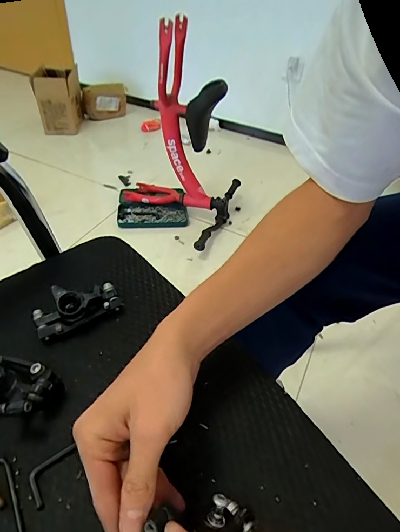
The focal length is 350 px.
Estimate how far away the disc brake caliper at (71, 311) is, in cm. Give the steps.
Endpoints: (33, 321), (113, 285)
Real size ≈ 9.2 cm
Size in pixels = √((113 - 33)² + (321 - 285)²) = 88 px
Distance from the camera = focal length × real size / size in pixels = 350 × 9.2 / 88 = 36.6 cm
